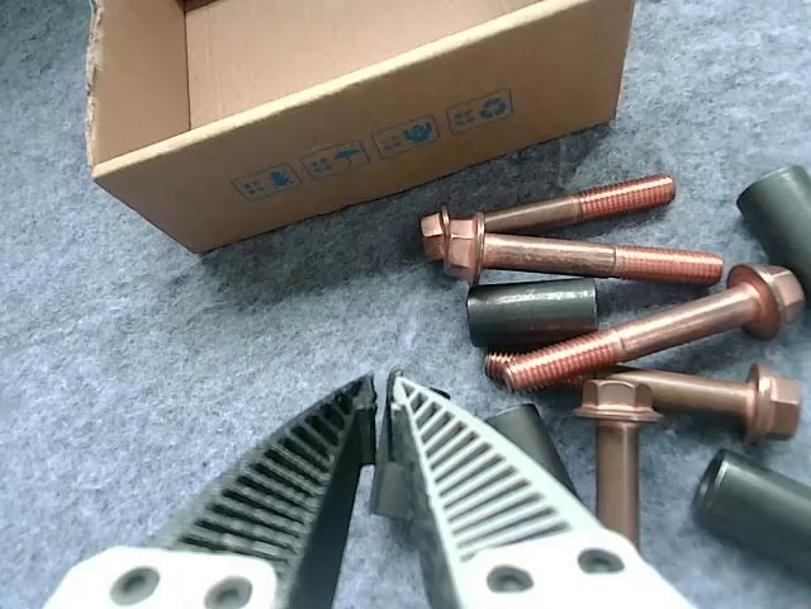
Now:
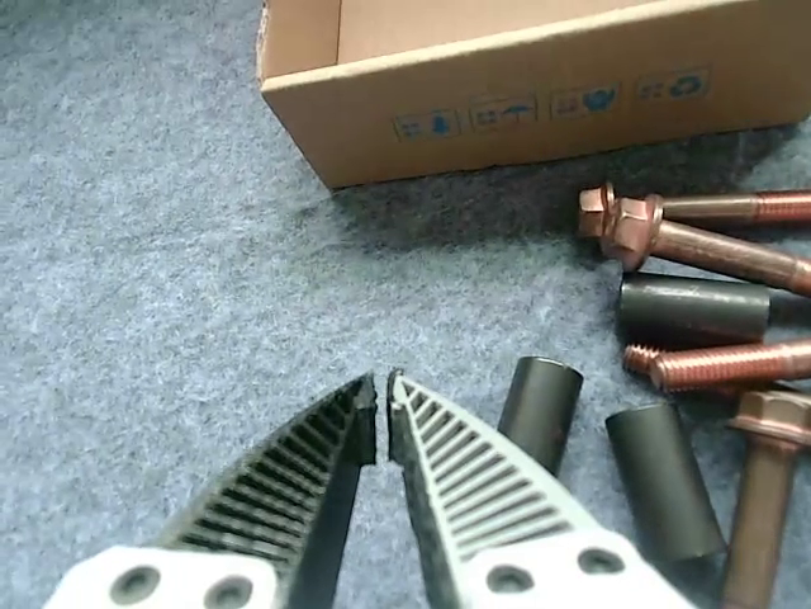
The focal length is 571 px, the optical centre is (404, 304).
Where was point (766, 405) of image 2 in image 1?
[599, 391]
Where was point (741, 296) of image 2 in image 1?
[571, 291]
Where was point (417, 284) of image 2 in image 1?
[291, 332]
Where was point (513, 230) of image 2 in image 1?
[373, 263]
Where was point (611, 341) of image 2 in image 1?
[475, 354]
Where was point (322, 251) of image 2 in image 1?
[198, 316]
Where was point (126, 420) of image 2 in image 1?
[23, 524]
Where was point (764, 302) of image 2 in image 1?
[591, 293]
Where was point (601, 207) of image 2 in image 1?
[440, 230]
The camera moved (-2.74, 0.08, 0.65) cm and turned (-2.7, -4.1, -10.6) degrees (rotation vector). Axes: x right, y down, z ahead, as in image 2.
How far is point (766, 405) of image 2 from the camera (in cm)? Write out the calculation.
In image 1: (599, 391)
Lens distortion: small
Without the rotation = (599, 391) rotated by (2.7, 4.1, 10.6) degrees = (626, 404)
Disparity in x = 626 − 766 = -140 px
Pixels from centre = 626 − 404 = 222 px
Depth = (focal length × move right − pixels from centre × move ahead) / disparity = (571 × (-2.74) − 222 × 0.65) / (-140) = (-1564.54 − 144.3) / (-140) = -1708.84 / (-140) = 12.2 cm
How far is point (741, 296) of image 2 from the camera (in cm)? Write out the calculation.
In image 1: (571, 291)
Lens distortion: small
Without the rotation = (571, 291) rotated by (2.7, 4.1, 10.6) degrees = (618, 299)
Disparity in x = 618 − 741 = -123 px
Pixels from centre = 618 − 404 = 214 px
Depth = (focal length × move right − pixels from centre × move ahead) / disparity = (571 × (-2.74) − 214 × 0.65) / (-123) = (-1564.54 − 139.1) / (-123) = -1703.64 / (-123) = 13.9 cm
